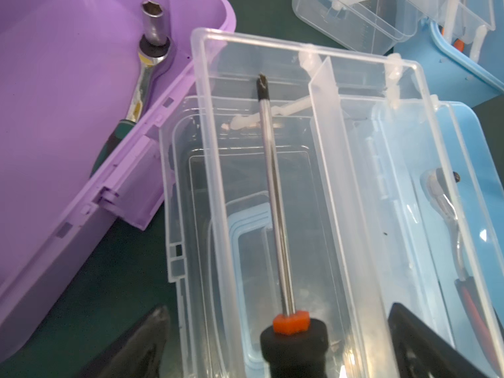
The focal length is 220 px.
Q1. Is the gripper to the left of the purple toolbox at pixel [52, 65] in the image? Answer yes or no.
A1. no

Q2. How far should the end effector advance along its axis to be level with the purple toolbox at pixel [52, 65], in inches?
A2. 5.4in

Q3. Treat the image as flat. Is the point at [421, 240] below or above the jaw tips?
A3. above

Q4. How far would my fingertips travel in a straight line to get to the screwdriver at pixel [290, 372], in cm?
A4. 1.9cm

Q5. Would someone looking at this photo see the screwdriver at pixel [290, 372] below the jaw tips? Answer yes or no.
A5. yes

